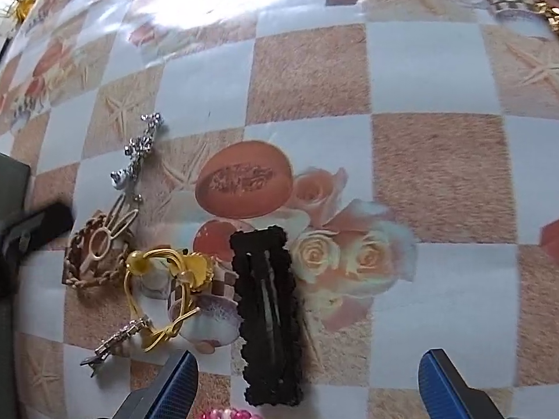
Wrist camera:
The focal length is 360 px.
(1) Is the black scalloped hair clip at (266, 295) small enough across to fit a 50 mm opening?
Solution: yes
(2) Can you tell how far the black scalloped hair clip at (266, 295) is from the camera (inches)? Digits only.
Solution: 6.4
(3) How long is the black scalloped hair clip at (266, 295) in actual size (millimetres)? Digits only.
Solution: 80
